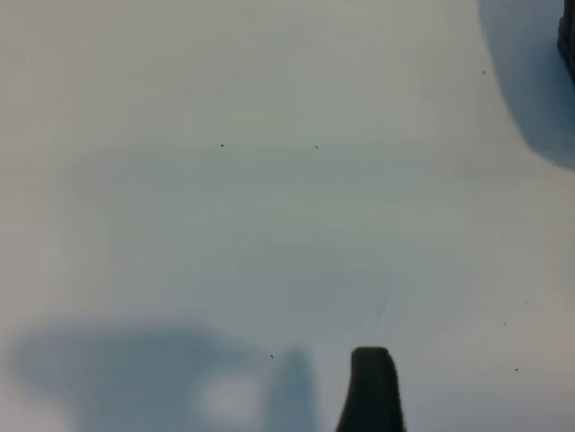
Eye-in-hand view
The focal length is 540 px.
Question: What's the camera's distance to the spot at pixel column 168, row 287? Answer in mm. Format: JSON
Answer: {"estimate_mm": 288}

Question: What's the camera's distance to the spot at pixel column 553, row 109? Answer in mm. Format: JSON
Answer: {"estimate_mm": 348}

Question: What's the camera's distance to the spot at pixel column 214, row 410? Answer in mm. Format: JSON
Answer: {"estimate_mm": 260}

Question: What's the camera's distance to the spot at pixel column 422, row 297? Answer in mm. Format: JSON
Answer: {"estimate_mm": 287}

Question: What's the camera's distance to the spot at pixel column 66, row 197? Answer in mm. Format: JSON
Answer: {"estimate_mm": 313}

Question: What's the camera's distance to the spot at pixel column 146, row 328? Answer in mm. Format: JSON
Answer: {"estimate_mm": 278}

